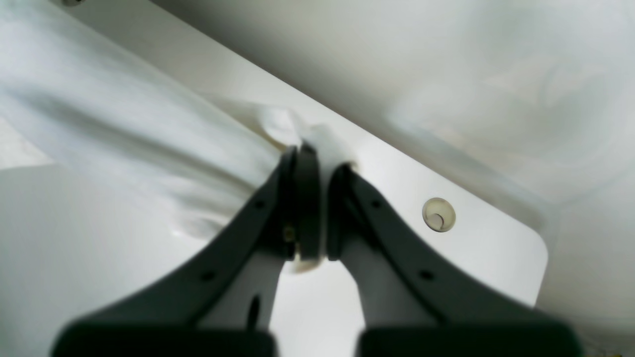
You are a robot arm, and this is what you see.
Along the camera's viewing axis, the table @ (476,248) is 51 cm out.
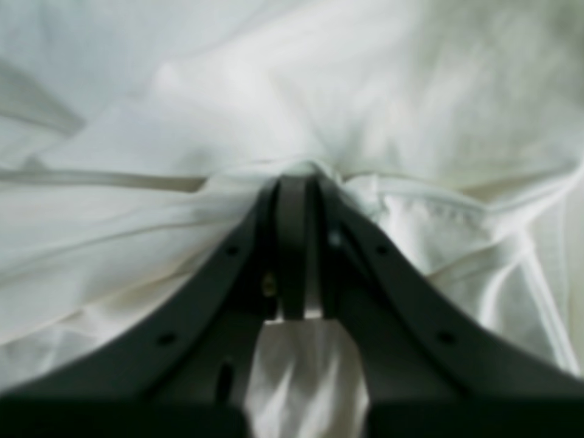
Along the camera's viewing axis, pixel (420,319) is 6 cm out.
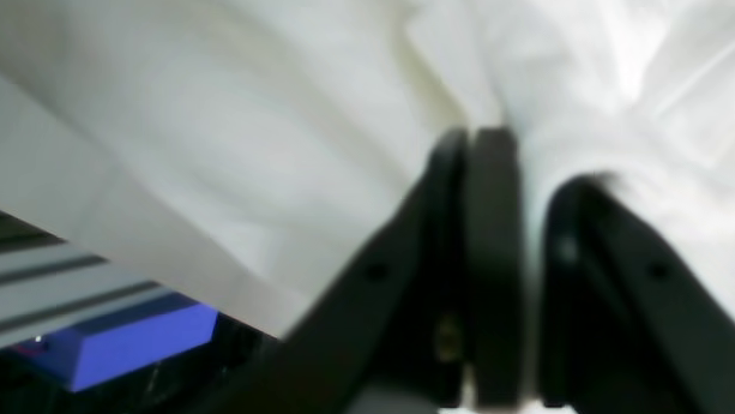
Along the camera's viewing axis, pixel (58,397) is 46 cm out.
